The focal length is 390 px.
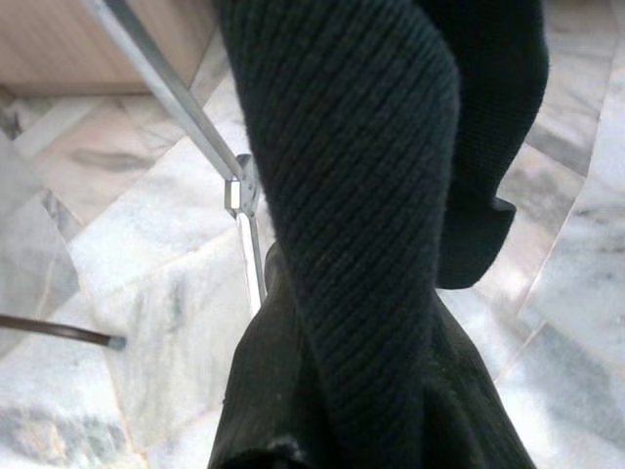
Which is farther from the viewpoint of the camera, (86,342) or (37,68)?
(37,68)

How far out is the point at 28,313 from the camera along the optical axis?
81.3cm

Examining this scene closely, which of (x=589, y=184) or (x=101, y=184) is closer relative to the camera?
(x=589, y=184)

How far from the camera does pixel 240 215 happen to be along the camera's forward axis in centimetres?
48.7

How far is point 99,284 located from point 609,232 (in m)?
0.981

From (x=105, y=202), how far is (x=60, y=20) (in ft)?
1.246

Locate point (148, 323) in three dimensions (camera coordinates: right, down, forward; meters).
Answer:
(-0.316, 0.166, 0.753)

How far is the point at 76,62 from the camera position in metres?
0.887

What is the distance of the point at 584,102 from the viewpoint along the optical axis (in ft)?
2.704

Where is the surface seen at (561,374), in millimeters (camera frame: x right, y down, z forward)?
(382, 212, 607)

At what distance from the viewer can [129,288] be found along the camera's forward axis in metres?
0.793

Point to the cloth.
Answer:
(371, 224)

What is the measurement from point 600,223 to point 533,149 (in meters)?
0.189

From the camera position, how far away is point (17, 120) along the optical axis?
105.4 centimetres

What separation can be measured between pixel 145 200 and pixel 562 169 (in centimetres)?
87.5

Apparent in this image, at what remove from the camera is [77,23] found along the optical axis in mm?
797

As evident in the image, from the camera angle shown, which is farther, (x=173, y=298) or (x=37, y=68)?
(x=37, y=68)

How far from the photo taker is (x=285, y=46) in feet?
0.197
